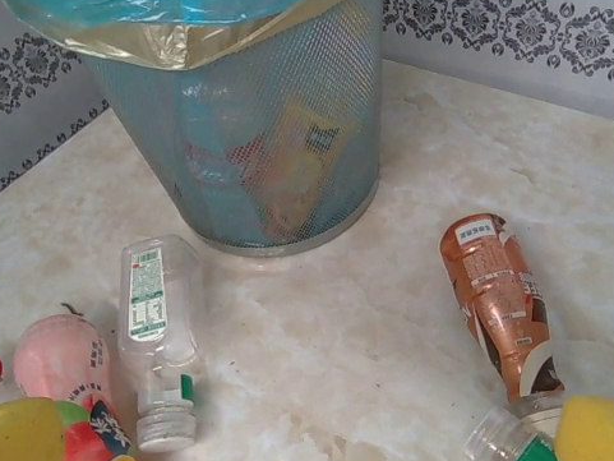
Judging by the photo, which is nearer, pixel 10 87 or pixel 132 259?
pixel 132 259

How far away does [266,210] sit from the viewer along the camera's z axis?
1.360ft

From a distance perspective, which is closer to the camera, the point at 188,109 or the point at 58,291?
the point at 188,109

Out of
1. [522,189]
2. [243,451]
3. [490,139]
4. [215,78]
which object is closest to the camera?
[215,78]

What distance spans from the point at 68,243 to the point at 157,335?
0.216m

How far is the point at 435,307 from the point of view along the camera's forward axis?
0.413m

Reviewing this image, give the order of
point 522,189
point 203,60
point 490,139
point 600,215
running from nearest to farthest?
point 203,60 → point 600,215 → point 522,189 → point 490,139

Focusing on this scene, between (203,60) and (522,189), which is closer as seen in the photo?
(203,60)

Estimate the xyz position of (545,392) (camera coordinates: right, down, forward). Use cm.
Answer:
(15.5, 10.5, 32.4)

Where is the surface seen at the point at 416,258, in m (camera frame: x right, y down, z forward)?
(0.097, 0.025, 0.446)

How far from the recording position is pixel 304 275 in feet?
1.486

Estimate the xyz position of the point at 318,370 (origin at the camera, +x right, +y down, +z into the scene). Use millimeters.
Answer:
(9, 110, 394)

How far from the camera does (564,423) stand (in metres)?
0.093

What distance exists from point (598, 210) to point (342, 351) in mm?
264

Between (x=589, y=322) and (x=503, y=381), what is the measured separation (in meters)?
0.097

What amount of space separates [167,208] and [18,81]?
0.293 meters

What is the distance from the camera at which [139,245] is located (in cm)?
41.5

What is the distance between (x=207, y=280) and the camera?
46.6 centimetres

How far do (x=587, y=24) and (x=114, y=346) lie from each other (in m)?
0.532

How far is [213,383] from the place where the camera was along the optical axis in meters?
0.400

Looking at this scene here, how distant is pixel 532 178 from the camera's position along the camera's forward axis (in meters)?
0.483

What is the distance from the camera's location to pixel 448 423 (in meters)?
0.354

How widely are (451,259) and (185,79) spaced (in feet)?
0.756
